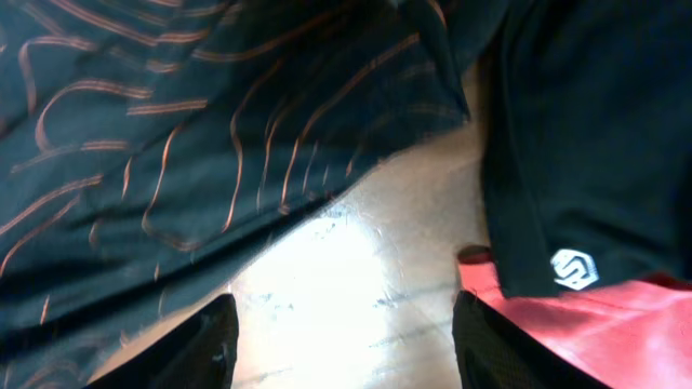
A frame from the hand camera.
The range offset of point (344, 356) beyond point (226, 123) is 3.0 centimeters.
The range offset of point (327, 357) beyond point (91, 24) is 3.9 centimeters.
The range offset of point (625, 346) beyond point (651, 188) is 2.4 centimeters.
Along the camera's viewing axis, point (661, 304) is 13.8 centimeters out.
